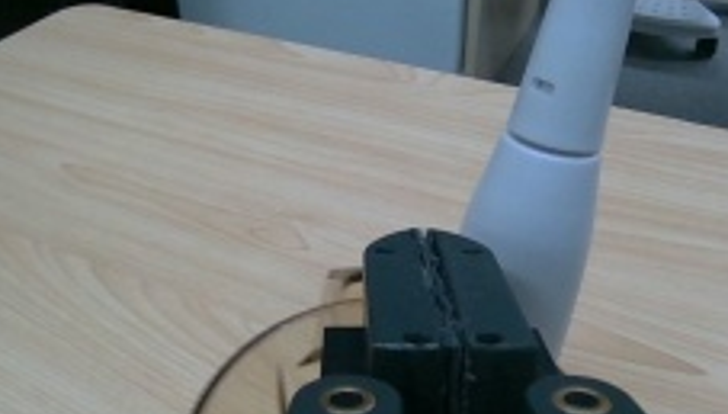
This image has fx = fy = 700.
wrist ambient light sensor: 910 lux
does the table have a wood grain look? Yes, light wood grain
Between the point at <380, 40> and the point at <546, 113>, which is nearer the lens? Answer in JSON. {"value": "point at <546, 113>"}
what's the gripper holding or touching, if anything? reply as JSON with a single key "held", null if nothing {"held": null}
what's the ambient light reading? The wrist ambient light sensor reads 910 lux.
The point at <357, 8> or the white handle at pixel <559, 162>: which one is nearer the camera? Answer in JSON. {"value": "white handle at pixel <559, 162>"}
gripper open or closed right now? The gripper is closed, with its two dark jaws pressed together.
